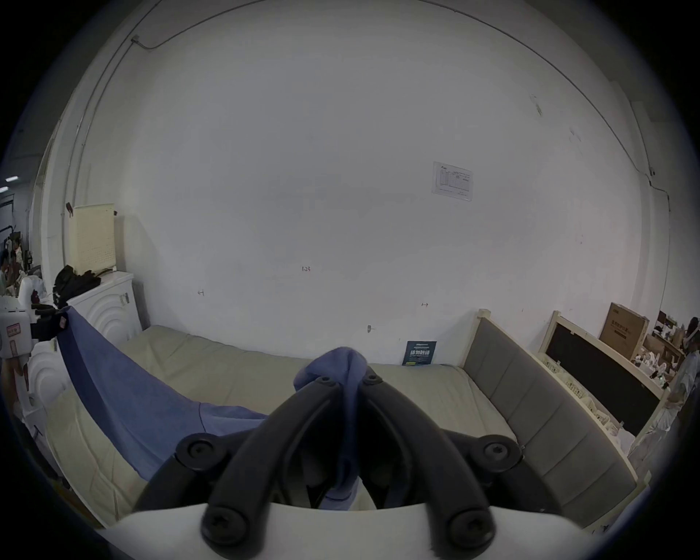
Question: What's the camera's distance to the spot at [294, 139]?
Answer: approximately 82.1cm

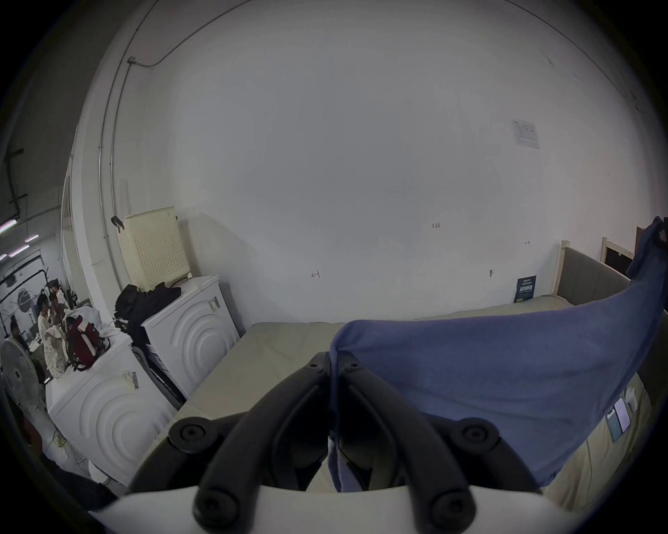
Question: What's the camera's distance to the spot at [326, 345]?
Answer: approximately 87.4cm

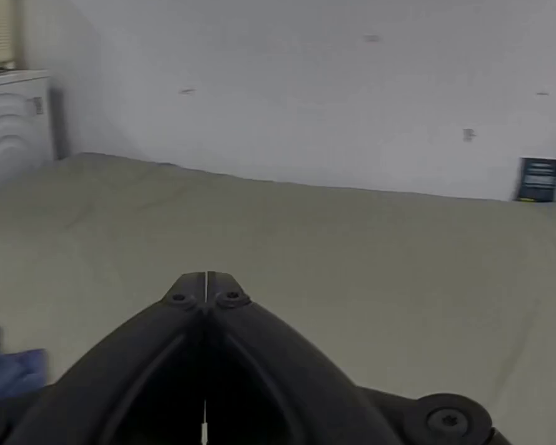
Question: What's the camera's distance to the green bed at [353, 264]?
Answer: approximately 72.8cm

